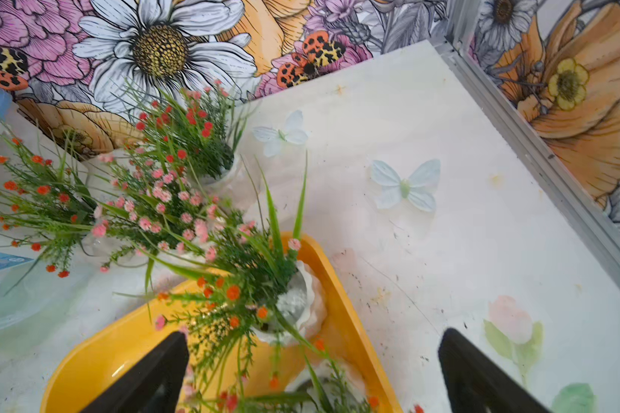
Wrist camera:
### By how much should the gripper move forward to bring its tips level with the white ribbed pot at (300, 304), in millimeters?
Along the tool axis, the white ribbed pot at (300, 304) sits beyond the tool tip by 126 mm.

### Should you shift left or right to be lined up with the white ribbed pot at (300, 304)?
Measured against the claw, the white ribbed pot at (300, 304) lies left.

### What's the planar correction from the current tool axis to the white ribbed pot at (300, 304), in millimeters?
In the gripper's own frame, pointing the fingers straight at the white ribbed pot at (300, 304) calls for a shift of 12 mm to the left and 121 mm down.

